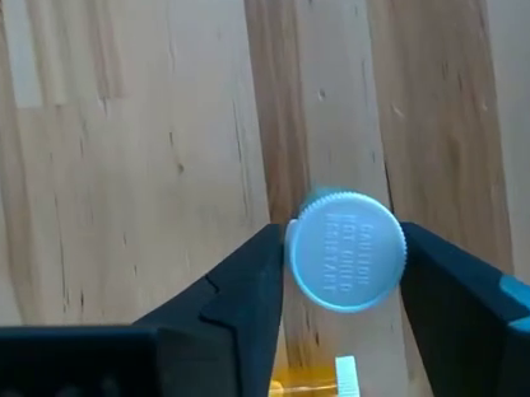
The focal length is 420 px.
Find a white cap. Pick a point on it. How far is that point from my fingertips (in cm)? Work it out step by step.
Where the fingertips would meet: at (347, 238), depth ≈ 10.9 cm
White cap: at (345, 236), depth ≈ 9.0 cm
Forward = object depth − fingertip depth = 9.0 − 10.9 = -1.9 cm
Right of the fingertips ≈ -0.2 cm
Down from the fingertips ≈ -0.4 cm
Distance = √(forward² + right² + down²) = √((-1.9)² + (-0.2)² + (-0.4)²) = 2.0 cm
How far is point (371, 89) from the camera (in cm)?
15.0
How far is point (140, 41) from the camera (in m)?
0.15
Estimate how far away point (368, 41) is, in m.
0.15
